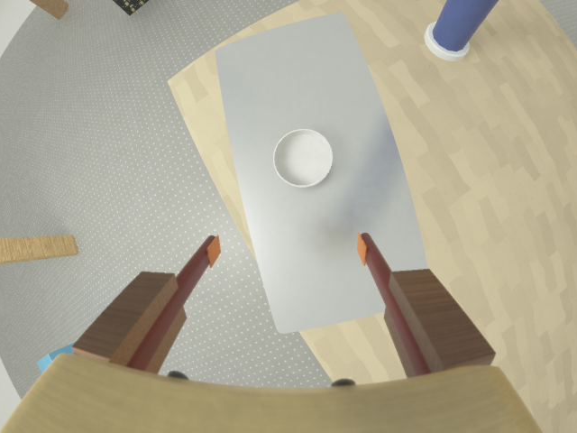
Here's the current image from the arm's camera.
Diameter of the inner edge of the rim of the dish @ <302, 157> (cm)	8.8
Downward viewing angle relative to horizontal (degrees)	80
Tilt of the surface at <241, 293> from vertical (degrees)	90
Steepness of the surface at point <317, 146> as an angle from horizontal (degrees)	0
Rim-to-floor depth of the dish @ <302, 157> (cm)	1.9
